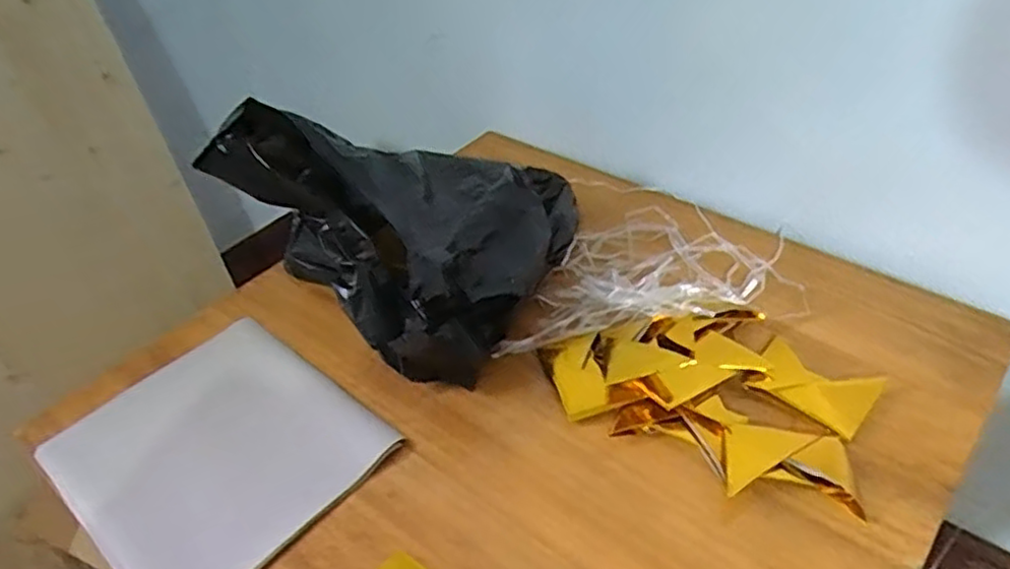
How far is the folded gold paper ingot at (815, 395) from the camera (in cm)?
60.8
